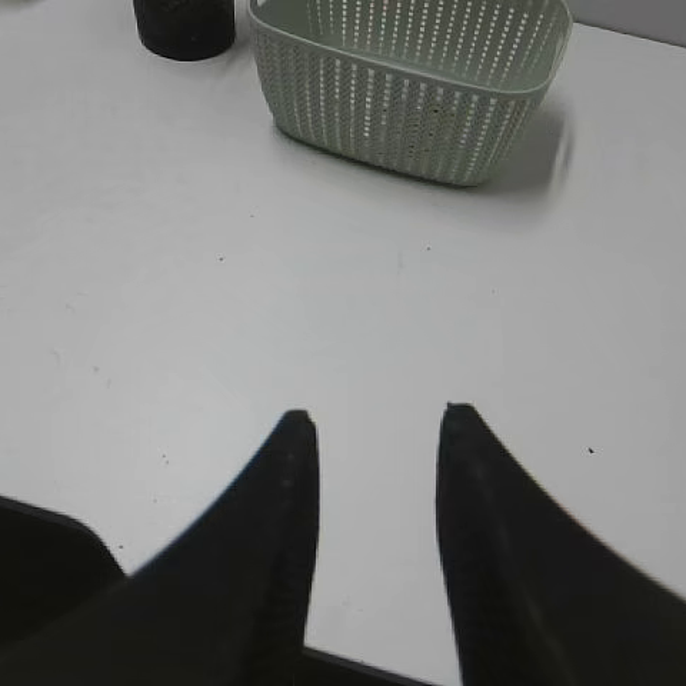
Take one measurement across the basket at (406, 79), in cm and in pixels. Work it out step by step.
Actual size ≈ 18.2 cm
Opposite edges: (263, 93), (546, 93)
Apparent size = 546 - 263 = 283 px
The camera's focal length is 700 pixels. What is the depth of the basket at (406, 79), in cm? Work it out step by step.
Distance = focal length × actual size / apparent size = 700 × 18.2 / 283 = 45.0 cm
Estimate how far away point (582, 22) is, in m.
0.669
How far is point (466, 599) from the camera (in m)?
0.097
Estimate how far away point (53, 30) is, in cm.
55.9
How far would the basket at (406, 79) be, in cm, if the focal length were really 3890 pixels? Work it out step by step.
Distance = focal length × actual size / apparent size = 3890 × 18.2 / 283 = 250.2 cm
